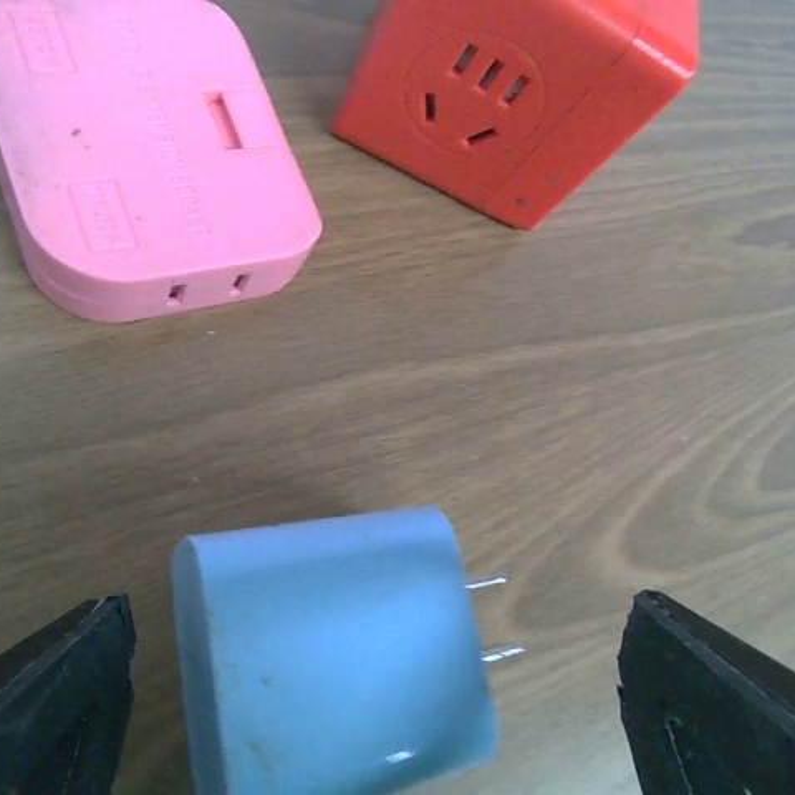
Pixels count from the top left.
Input: Looking across the image horizontally, which side of the gripper fingers is the red cube socket at x=514, y=91 on?
Output: right
Input: Should the robot shift its gripper right or left to make more space between the gripper and the pink flat adapter at x=133, y=158?
Output: right
Input: Imagine someone sliding the pink flat adapter at x=133, y=158 over to the light blue plug at x=325, y=648. Right or left, in the image?
Output: right
Input: Toward the red cube socket at x=514, y=91: does the light blue plug at x=325, y=648 go closer to the camera or farther from the camera?
Output: farther
Input: Is a 1 inch forward movement of the gripper going to overshoot the pink flat adapter at x=133, y=158 with the fingertips? (Y/N)
Output: N
